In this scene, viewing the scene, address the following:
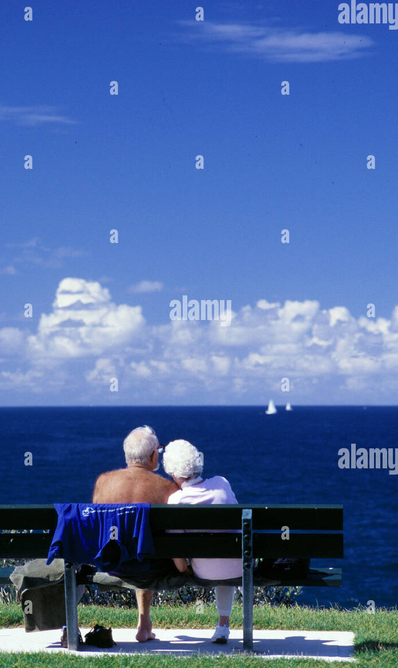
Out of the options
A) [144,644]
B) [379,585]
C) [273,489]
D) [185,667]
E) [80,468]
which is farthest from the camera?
[80,468]

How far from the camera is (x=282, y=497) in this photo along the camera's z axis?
179 ft

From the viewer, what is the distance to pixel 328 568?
6.41m

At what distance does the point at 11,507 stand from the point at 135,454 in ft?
2.92

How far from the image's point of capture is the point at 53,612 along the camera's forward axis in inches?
250

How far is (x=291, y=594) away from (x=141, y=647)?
7865 mm

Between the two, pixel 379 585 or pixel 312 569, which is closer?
pixel 312 569

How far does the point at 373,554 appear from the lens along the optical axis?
40788 millimetres

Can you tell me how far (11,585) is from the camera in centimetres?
663

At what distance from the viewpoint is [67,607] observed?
612 centimetres

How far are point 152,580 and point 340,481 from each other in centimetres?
6471

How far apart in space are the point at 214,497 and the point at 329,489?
5870cm

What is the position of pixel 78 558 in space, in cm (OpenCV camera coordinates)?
(-79, 147, 602)

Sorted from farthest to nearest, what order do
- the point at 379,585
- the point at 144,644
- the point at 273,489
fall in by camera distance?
the point at 273,489, the point at 379,585, the point at 144,644

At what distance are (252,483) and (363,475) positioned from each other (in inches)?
738

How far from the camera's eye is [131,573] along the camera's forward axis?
611 cm

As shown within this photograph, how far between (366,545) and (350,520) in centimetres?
790

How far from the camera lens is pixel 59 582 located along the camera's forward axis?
624 centimetres

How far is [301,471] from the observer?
71378 mm

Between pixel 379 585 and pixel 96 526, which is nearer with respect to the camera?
pixel 96 526

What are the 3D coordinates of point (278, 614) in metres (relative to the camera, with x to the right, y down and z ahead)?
(0.67, 2.37, 7.77)

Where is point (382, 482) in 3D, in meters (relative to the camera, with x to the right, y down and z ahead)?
(14.25, 11.57, 71.36)

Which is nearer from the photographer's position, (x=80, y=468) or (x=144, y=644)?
(x=144, y=644)
